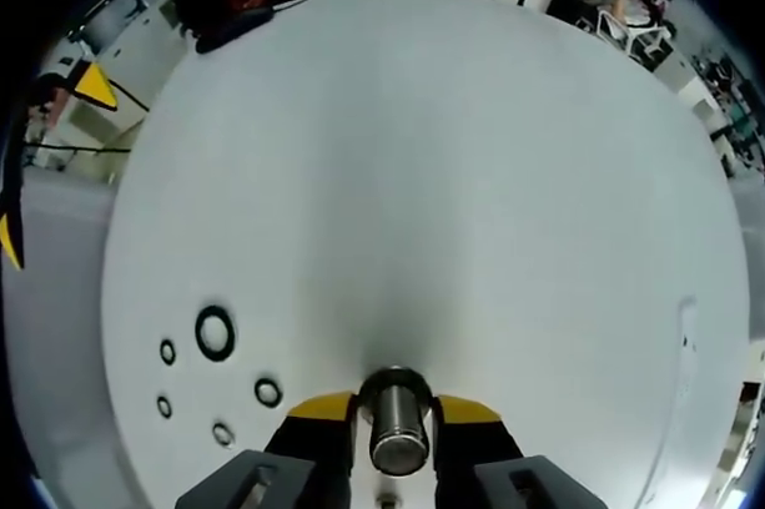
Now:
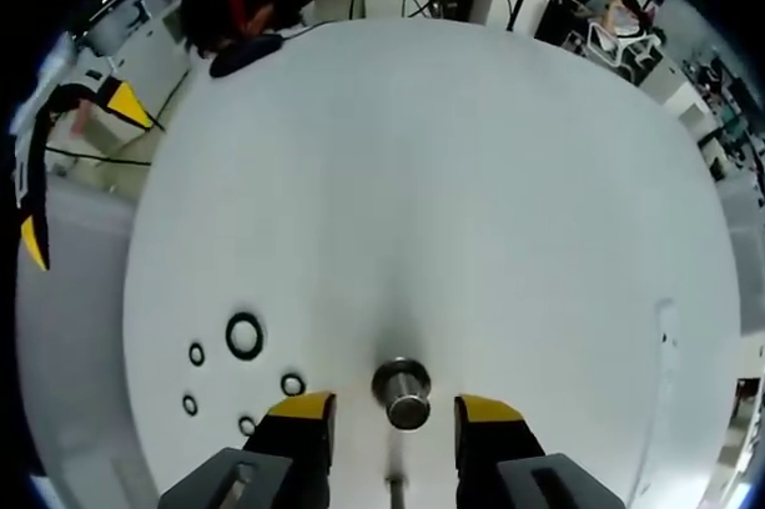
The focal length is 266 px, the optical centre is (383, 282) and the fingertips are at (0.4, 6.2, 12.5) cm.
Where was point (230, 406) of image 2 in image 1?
[203, 409]
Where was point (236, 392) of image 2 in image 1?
[209, 395]
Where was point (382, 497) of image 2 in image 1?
out of view
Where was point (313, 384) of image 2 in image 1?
[292, 391]
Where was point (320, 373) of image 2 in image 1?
[301, 378]
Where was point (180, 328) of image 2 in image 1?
[156, 323]
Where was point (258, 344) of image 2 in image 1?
[230, 343]
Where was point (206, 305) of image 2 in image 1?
[181, 298]
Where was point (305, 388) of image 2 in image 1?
[282, 395]
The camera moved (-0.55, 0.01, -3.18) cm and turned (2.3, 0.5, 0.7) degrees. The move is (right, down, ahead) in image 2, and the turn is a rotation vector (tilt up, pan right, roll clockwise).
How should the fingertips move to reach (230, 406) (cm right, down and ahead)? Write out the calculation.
In image 1: (203, 409)
Lens distortion: too large to triangulate
Depth by eye ≈ 16.1 cm
Right of the camera ≈ -11.6 cm
Down from the camera ≈ 9.3 cm
From the fingertips = (right, down, depth) - fingertips = (-11.6, 9.3, 16.1) - (0.4, 6.2, 12.5) = (-12.0, 3.1, 3.6) cm
Between the fingers? no
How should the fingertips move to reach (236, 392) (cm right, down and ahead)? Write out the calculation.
In image 1: (209, 395)
Lens distortion: too large to triangulate
Depth by eye ≈ 16.3 cm
Right of the camera ≈ -10.9 cm
Down from the camera ≈ 8.1 cm
From the fingertips = (right, down, depth) - fingertips = (-10.9, 8.1, 16.3) - (0.4, 6.2, 12.5) = (-11.3, 1.9, 3.8) cm
Between the fingers? no
